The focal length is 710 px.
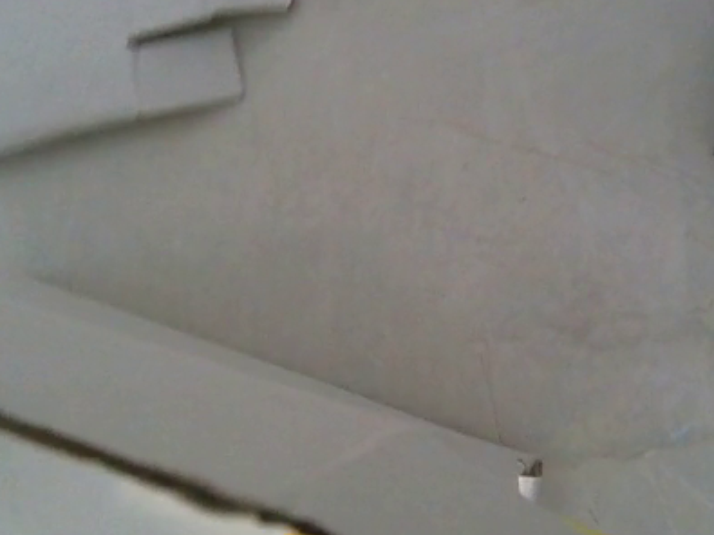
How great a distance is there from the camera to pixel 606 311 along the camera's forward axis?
0.20 metres

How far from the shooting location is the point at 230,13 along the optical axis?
0.831 feet

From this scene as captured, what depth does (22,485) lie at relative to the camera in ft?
0.88

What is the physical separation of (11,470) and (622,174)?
23.6 cm

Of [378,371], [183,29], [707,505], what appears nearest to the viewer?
[707,505]

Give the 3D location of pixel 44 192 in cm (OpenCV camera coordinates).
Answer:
(-11.5, -2.8, 27.5)

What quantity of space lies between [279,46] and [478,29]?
2.72 inches

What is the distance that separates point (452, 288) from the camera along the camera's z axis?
22.0 cm

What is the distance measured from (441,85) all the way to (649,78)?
6.4cm

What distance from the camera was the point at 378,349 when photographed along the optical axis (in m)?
0.23

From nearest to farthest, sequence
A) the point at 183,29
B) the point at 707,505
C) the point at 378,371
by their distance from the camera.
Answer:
the point at 707,505
the point at 378,371
the point at 183,29

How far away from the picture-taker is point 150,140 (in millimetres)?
261

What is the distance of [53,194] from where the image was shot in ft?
0.90

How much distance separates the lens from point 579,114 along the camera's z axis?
21.0 cm

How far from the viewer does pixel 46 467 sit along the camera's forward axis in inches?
10.46

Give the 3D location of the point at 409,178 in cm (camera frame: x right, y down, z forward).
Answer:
(1.7, -2.9, 22.7)

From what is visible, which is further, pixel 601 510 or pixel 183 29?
pixel 183 29

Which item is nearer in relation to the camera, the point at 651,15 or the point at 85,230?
the point at 651,15

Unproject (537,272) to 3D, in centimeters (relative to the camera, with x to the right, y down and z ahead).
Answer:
(5.5, 0.1, 21.1)

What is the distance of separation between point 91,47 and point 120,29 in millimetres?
13

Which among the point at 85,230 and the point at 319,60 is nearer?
the point at 319,60
